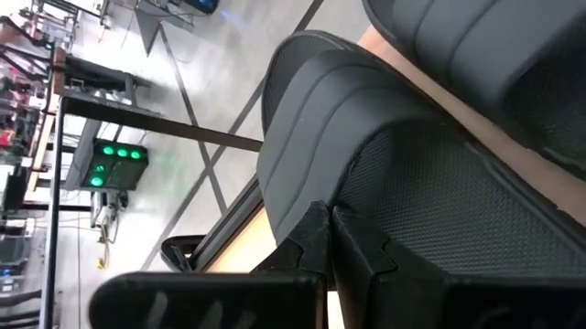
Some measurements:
From the viewpoint of this photo, pixel <90, 138> is 2624 millimetres away.
In camera coordinates, pixel <445, 156> has a depth of 105 millimetres.
The direct distance between pixel <120, 265> and pixel <375, 129> works out to 3525 millimetres.
